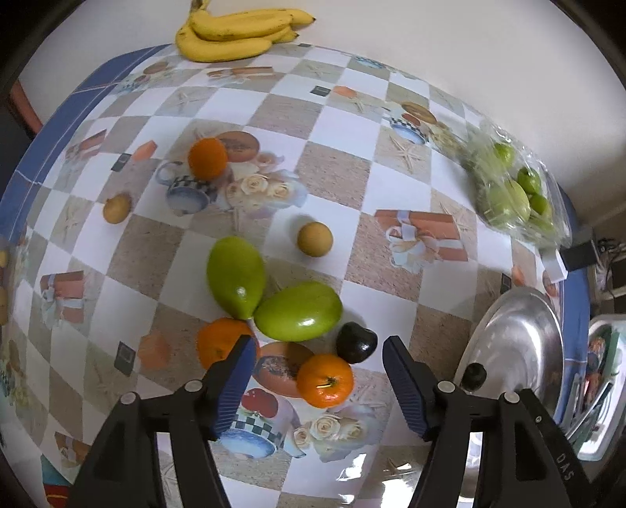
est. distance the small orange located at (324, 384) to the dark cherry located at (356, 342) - 35 mm.
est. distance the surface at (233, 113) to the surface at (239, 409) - 277 mm.
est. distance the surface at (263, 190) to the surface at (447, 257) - 175 mm.
